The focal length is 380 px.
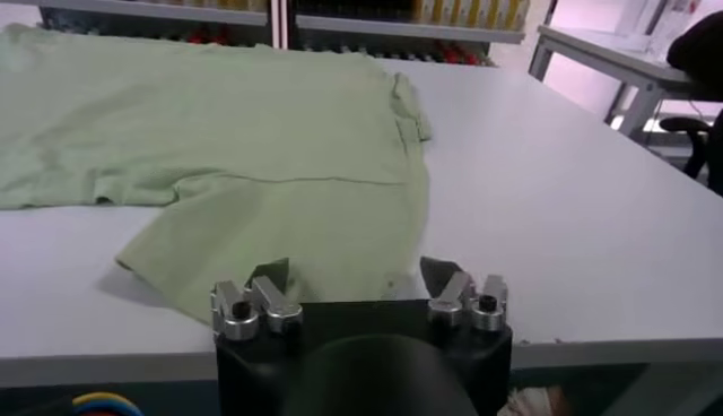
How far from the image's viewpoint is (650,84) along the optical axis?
92.1 centimetres

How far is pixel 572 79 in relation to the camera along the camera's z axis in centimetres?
230.7
